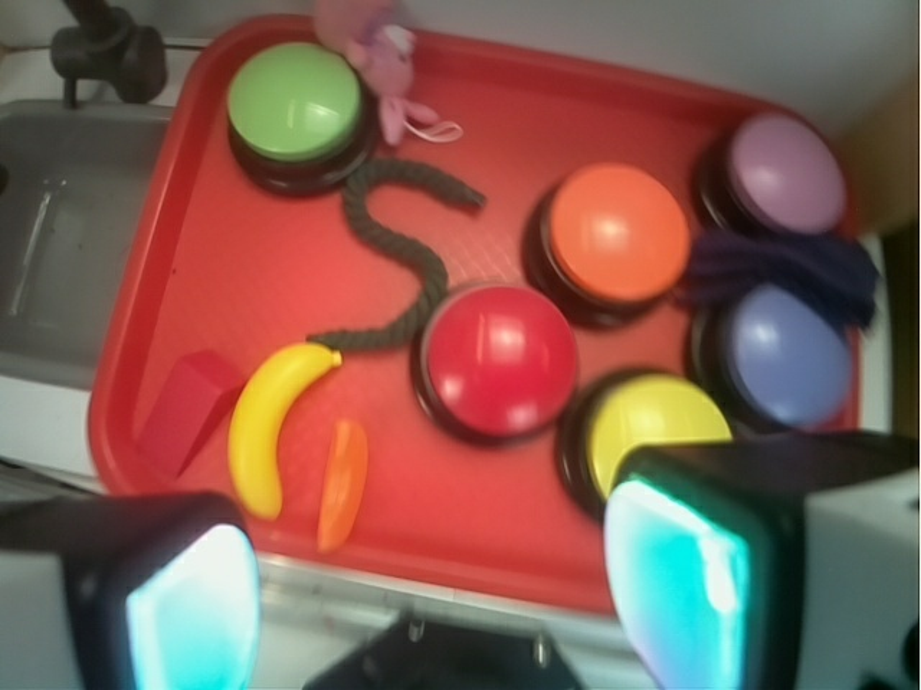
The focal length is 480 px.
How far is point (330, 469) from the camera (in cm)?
22.8
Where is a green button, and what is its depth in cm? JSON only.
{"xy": [295, 94], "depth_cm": 24.3}
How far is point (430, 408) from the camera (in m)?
0.241
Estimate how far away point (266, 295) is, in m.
0.260
